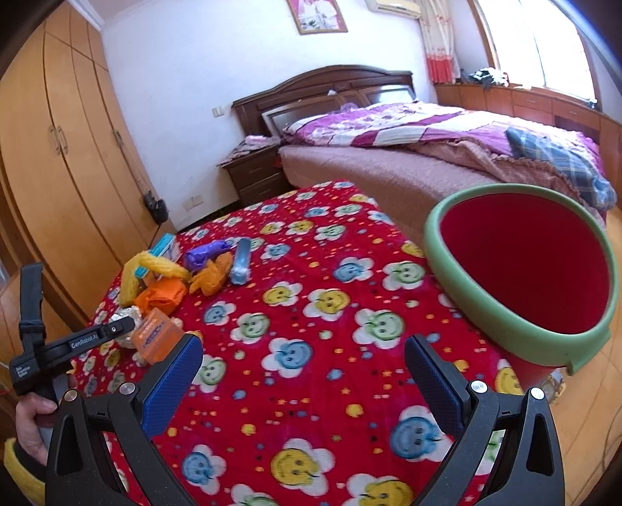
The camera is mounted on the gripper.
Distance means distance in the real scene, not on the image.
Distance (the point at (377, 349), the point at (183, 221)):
2.18 meters
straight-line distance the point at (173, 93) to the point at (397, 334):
2.25 meters
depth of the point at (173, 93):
1.39 meters
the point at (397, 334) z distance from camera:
0.16 meters
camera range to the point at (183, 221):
1.95 meters
